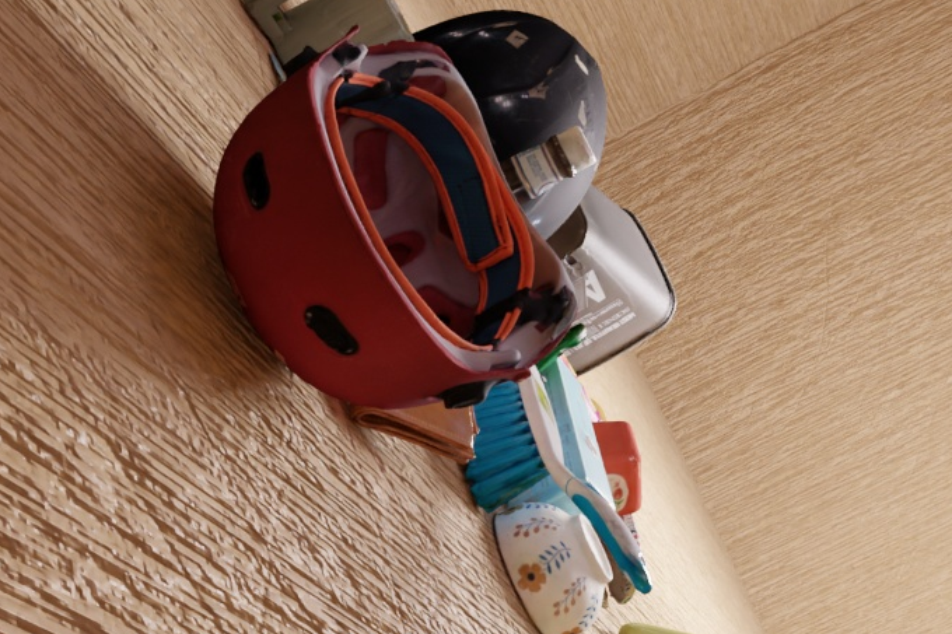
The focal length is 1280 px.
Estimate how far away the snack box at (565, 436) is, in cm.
111.1
